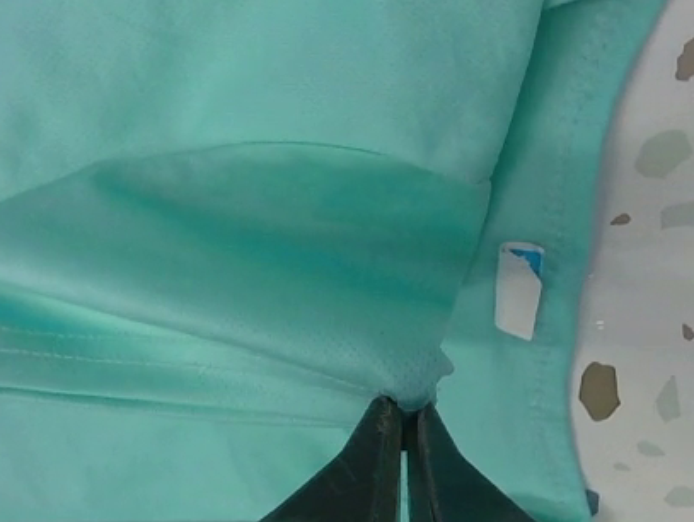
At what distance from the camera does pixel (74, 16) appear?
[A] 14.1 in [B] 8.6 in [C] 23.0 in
[B] 8.6 in
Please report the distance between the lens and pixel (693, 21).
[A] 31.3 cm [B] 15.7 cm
[B] 15.7 cm
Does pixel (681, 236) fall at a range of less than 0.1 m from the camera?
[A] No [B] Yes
[A] No
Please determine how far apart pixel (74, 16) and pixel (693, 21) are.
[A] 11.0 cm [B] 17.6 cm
[B] 17.6 cm
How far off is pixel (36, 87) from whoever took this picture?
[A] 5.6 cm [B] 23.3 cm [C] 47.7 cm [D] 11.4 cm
[B] 23.3 cm
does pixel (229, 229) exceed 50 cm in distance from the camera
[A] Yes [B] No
[B] No
